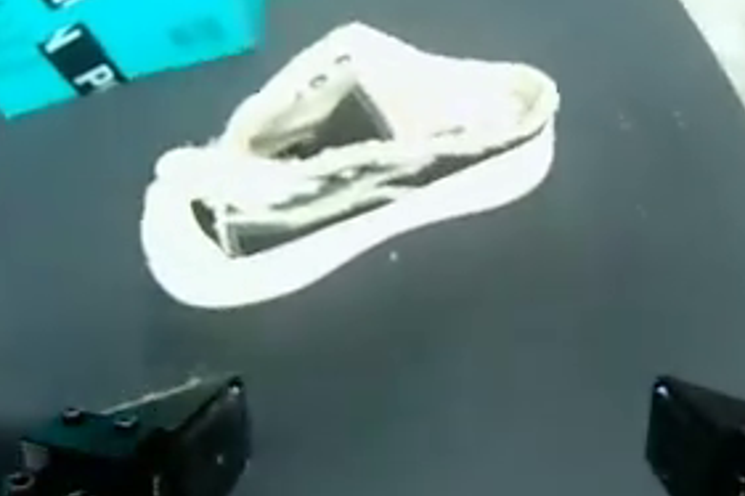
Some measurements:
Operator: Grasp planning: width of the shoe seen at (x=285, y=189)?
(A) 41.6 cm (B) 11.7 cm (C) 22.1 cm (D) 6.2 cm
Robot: B
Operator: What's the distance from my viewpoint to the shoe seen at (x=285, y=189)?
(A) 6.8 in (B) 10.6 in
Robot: B
